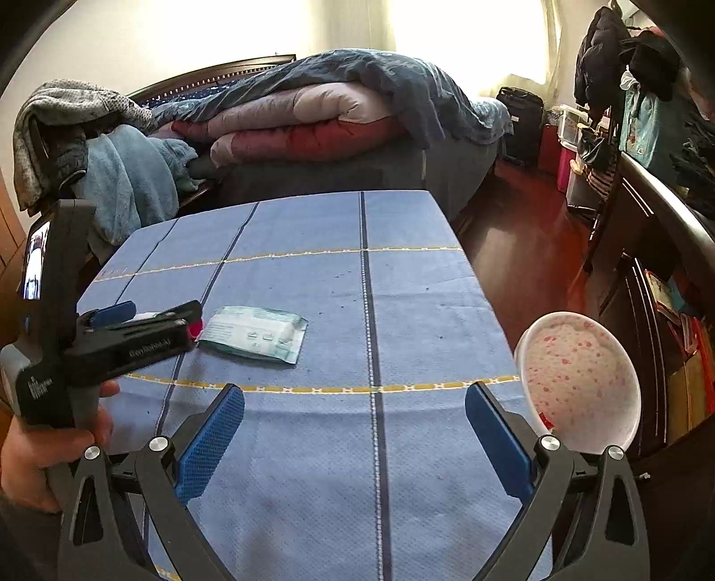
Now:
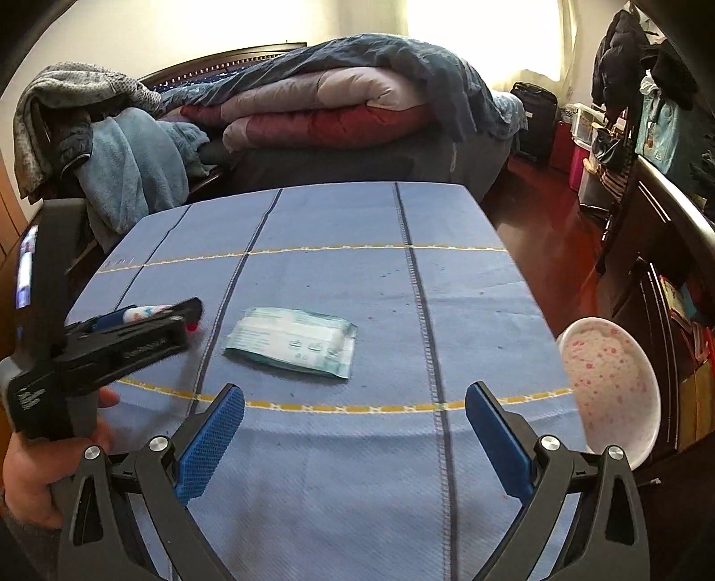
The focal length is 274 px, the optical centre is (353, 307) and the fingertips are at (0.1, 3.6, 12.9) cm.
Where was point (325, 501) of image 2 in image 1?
[269, 469]
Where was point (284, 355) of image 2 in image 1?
[243, 344]
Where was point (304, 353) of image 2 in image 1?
[259, 342]
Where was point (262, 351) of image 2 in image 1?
[226, 342]
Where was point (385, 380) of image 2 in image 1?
[328, 366]
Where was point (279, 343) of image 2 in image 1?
[240, 334]
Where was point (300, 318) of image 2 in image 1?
[258, 314]
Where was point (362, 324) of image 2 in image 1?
[314, 319]
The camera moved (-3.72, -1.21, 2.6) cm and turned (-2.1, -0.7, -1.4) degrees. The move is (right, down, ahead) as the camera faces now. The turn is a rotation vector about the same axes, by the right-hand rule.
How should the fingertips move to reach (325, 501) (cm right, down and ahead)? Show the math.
Same point in image 1: (269, 469)
Lens distortion: too large to triangulate
Depth by eye ≈ 12.2 cm
Right of the camera ≈ -1.5 cm
Down from the camera ≈ 10.6 cm
From the fingertips = (right, down, depth) - fingertips = (-1.5, 10.6, 12.2) - (0.1, 3.6, 12.9) = (-1.6, 7.0, -0.7) cm
Would closing now pinch that exact spot? no
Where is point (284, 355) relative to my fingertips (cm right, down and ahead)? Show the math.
Same point in image 1: (243, 344)
Lens distortion: too large to triangulate
Depth by eye ≈ 17.3 cm
Right of the camera ≈ -4.5 cm
Down from the camera ≈ 3.1 cm
From the fingertips = (right, down, depth) - fingertips = (-4.5, 3.1, 17.3) - (0.1, 3.6, 12.9) = (-4.6, -0.5, 4.4) cm
Would closing now pinch that exact spot? no
